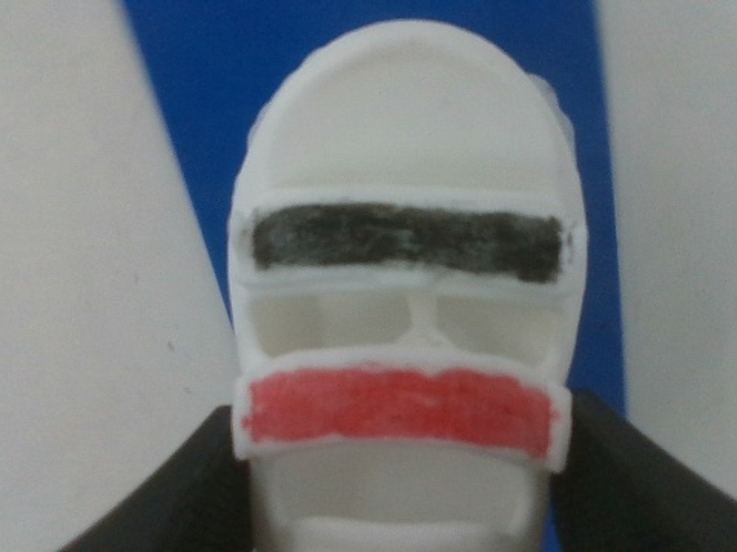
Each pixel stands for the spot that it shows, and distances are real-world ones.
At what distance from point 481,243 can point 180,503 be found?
55 mm

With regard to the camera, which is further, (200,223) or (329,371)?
(200,223)

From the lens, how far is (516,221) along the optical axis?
0.348 feet

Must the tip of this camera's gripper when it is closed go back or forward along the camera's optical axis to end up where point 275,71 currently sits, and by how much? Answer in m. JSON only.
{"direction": "forward", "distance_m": 0.037}

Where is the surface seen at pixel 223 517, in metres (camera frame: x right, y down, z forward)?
(-0.020, 0.034, 0.097)

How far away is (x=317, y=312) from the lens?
10.8 cm

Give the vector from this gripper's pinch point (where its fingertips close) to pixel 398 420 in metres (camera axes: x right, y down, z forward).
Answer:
(-0.003, -0.010, -0.019)

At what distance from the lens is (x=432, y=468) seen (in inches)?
4.13

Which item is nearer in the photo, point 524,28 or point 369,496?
point 369,496

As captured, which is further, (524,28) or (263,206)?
(524,28)

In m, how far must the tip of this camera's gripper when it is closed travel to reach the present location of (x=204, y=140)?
0.09

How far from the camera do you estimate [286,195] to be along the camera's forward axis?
10.6cm

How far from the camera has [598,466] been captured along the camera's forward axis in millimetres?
97

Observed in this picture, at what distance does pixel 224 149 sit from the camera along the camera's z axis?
163 mm

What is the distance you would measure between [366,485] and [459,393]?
0.070ft

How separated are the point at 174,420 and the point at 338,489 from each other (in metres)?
0.10

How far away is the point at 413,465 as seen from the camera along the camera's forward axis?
105 mm

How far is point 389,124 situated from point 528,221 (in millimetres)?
27

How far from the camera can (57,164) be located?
0.16m

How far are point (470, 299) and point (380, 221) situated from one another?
0.02 meters

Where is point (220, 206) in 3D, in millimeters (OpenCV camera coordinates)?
(-36, -17, 168)

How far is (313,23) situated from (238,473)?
9.8 cm

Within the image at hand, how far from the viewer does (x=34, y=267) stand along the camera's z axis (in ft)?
0.56

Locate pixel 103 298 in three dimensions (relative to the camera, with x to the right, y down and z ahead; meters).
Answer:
(-0.066, 0.006, 0.176)

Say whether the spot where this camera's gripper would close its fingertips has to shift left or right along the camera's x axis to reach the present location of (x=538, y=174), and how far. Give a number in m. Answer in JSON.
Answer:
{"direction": "right", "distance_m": 0.020}
